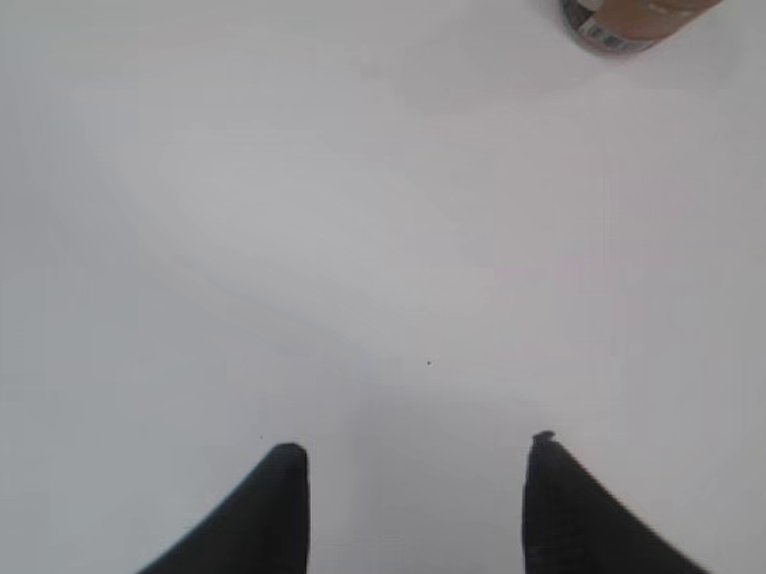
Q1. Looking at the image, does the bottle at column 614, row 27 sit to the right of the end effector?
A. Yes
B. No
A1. A

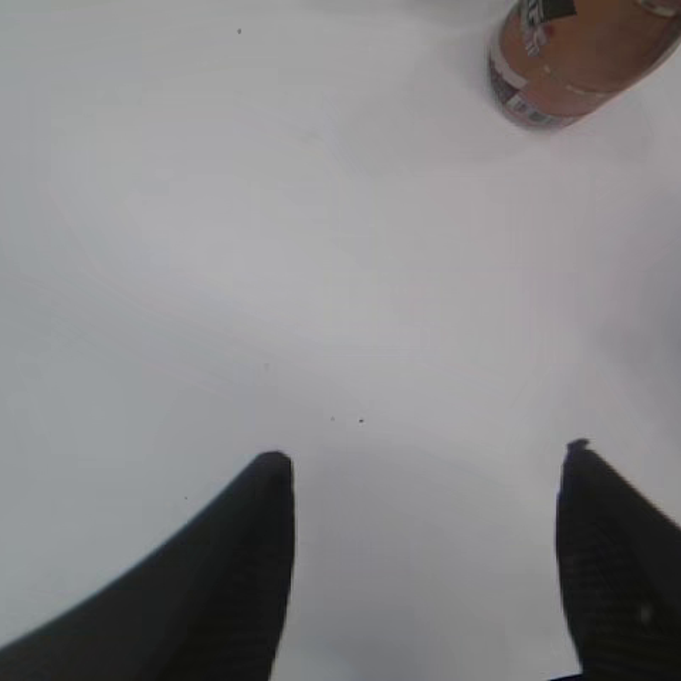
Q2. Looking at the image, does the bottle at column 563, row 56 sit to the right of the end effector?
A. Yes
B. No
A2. A

